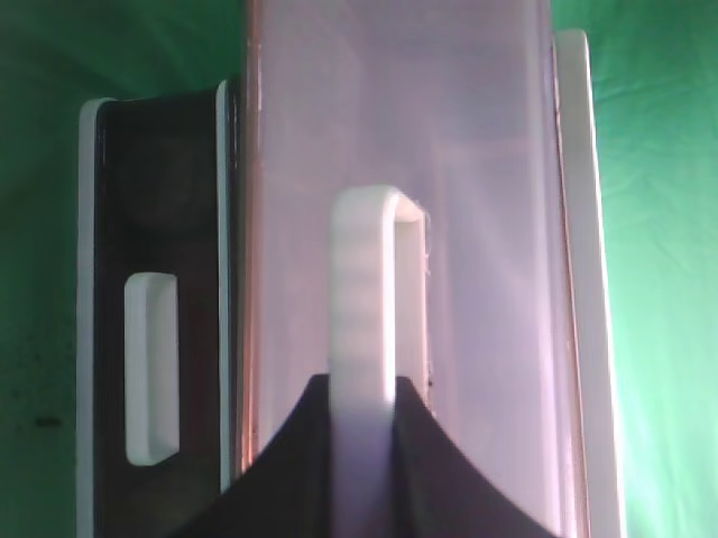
<question>Next, the distance between pixel (84, 58) and pixel (629, 289). I need it in centimetres. Leave out the unit.</question>
<answer>43.2</answer>
<question>Next, the distance between pixel (701, 112) and pixel (699, 79). I need it in centimetres. Leave out the unit.</question>
<answer>2.9</answer>
<question>Next, the distance between pixel (642, 49) and pixel (591, 219). I need it in centimetres. Leave out the unit.</question>
<answer>29.5</answer>
<question>Give the depth of pixel (629, 289) relative to the camera. I need it in centimetres. Leave out the unit.</question>
<answer>43.7</answer>
<question>From where the camera sits, does pixel (699, 79) lie nearer than pixel (591, 219)? Answer yes or no.</question>
<answer>no</answer>
<question>Work out how much farther pixel (642, 49) lies from the camera than pixel (84, 58) does. I need it in centimetres. Leave out the unit.</question>
<answer>9.4</answer>
<question>Find the distance between pixel (701, 112) and the camera. I need it in centimetres. Leave out the unit.</question>
<answer>44.8</answer>
<question>Find the depth of pixel (657, 194). I need it in centimetres. Leave out the unit.</question>
<answer>44.3</answer>
